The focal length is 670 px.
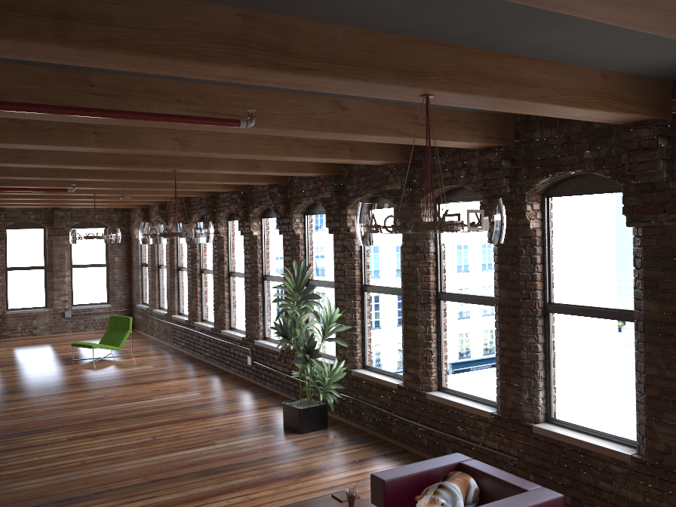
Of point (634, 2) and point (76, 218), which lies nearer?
point (634, 2)

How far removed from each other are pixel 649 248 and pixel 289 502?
369cm

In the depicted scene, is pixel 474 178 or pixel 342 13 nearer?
pixel 342 13

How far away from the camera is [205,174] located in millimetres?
8974

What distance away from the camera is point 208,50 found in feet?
9.38

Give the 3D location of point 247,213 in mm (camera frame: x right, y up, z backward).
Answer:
(-1483, 660, -10888)

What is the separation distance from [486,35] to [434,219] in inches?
40.2

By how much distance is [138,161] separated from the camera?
7.06m

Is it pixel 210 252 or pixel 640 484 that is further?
pixel 210 252

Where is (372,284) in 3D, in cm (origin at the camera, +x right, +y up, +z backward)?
(42, -38, -826)

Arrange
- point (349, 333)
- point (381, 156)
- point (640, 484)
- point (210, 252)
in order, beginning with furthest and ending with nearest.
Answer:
point (210, 252)
point (349, 333)
point (381, 156)
point (640, 484)

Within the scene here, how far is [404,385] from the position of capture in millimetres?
7458

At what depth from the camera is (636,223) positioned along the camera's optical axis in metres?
4.92

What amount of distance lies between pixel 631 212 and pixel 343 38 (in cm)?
281

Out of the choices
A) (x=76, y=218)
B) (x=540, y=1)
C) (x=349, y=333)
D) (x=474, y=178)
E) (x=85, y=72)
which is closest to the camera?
(x=540, y=1)

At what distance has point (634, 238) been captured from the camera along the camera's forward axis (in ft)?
16.4

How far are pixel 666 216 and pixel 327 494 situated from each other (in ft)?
12.3

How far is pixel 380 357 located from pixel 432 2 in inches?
225

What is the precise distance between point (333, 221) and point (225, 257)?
412 cm

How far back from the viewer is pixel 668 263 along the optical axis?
472 centimetres

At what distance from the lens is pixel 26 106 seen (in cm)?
328

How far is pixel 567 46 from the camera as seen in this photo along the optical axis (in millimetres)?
3660

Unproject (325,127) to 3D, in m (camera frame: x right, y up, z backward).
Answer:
(-0.09, 0.92, -4.86)
